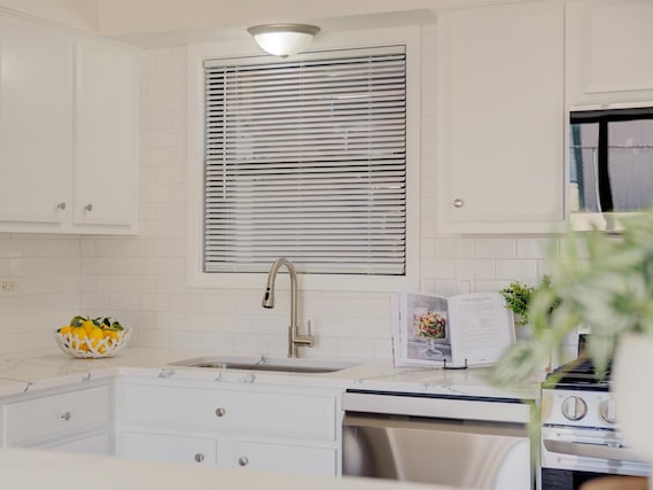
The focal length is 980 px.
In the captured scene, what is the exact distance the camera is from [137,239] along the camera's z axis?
15.1 ft

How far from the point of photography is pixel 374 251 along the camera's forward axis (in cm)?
422

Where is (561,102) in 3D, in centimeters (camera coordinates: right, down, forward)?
(85, -52, 358)

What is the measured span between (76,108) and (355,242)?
1312 mm

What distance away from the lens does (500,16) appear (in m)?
3.67

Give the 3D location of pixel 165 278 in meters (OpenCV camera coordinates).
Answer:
(-0.75, 0.15, 4.56)

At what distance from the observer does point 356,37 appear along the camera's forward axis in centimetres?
421

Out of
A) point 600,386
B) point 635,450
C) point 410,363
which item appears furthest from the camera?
point 410,363

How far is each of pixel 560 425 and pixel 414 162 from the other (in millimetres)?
1373

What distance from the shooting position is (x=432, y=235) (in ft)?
13.4

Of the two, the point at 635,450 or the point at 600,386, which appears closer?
the point at 635,450

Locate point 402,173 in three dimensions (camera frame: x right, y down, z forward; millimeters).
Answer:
(321, -301, 4164)

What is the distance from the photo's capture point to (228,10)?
4.12m

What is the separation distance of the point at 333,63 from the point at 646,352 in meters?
3.25

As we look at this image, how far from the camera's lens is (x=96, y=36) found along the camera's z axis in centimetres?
427

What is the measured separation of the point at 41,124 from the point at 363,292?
149 cm

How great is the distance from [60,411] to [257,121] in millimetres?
1593

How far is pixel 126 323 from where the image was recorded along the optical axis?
4629mm

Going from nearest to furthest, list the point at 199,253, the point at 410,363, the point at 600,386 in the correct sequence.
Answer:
the point at 600,386, the point at 410,363, the point at 199,253

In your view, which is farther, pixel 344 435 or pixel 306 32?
pixel 306 32

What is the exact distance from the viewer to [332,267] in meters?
4.29

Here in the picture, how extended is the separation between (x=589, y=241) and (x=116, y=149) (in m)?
3.48
